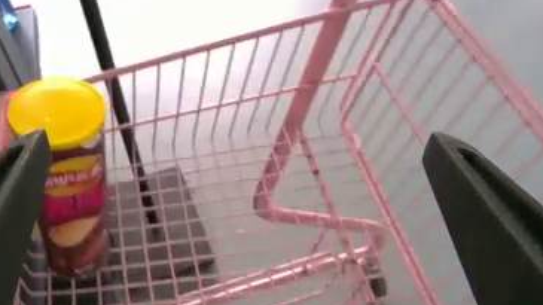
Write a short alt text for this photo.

Gripper over a shopping basket holding a jar

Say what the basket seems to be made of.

It seems to be made of metal wire with a pink coating.

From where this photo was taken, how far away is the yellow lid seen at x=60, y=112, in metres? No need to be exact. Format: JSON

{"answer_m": 0.3}

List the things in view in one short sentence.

There is a pink wire basket, a jar with a yellow top, a dark grey flat object, a thin black rod and dark gripper fingers.

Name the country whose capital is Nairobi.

Kenya

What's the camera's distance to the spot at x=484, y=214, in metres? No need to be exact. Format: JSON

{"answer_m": 0.1}

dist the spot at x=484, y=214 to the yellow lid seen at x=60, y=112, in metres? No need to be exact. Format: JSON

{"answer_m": 0.3}

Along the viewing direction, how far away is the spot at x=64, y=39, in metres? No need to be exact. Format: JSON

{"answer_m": 1.4}

